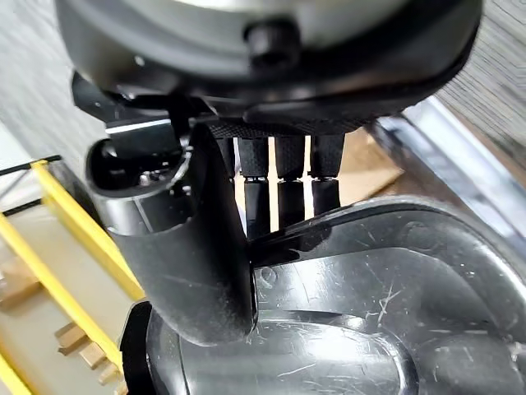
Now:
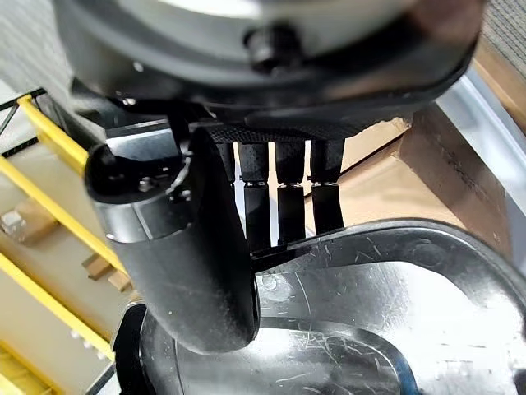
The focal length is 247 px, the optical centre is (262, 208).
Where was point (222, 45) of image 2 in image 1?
moved
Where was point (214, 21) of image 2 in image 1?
moved
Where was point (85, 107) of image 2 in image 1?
moved
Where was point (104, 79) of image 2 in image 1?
on the gripper
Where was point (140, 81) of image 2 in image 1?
on the gripper
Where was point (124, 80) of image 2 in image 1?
on the gripper
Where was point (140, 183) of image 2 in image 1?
on the gripper
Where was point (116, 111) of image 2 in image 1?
on the gripper
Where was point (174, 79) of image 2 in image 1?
on the gripper
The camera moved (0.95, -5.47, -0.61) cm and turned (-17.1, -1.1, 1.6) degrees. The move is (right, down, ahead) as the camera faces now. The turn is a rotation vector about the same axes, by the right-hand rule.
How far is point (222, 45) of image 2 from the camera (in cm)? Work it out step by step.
Same point in image 1: it moved, so can't triangulate
Depth by eye: about 4.1 cm
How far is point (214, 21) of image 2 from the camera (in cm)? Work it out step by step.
Same point in image 1: it moved, so can't triangulate
Depth by eye: about 3.8 cm
